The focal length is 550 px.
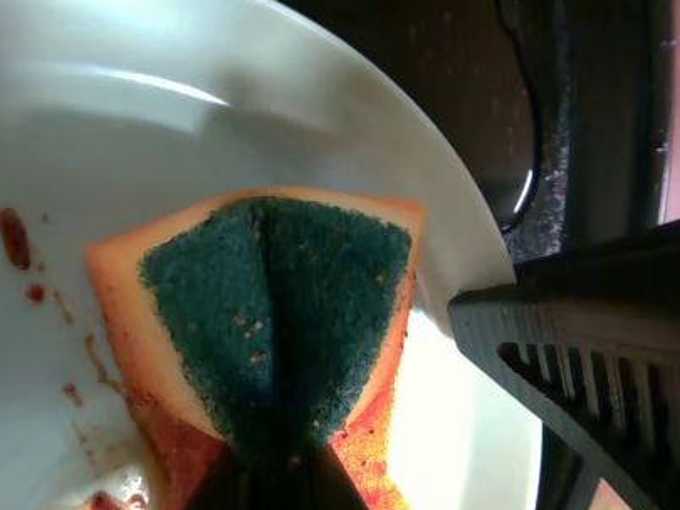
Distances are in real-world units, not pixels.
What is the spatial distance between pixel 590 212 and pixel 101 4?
131mm

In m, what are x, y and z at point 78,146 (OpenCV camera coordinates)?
(-0.047, -0.019, 0.093)

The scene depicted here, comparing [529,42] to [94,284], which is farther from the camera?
[529,42]

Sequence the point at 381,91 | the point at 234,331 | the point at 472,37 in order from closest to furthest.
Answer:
the point at 234,331 → the point at 381,91 → the point at 472,37

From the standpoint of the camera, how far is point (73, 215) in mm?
94

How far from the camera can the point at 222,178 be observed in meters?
0.105

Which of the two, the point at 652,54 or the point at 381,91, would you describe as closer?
the point at 381,91

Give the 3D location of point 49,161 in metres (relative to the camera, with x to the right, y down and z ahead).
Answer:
(-0.051, -0.017, 0.091)

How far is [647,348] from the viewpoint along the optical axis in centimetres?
8.2

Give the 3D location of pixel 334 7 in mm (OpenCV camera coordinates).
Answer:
(-1, -51, 114)

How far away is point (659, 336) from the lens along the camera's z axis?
0.078m

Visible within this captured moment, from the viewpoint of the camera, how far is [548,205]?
6.14 inches

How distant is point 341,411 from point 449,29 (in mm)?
94

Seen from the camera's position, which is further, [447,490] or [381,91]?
[447,490]

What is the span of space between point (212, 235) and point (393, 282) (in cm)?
3.0

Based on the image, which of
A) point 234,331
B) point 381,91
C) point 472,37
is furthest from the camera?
point 472,37

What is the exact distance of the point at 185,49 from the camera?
0.303 feet

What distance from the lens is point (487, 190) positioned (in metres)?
0.144

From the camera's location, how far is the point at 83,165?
9.4cm

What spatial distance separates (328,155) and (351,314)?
1.54 inches

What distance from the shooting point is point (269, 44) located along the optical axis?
0.095 metres

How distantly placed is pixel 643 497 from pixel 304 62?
0.090m
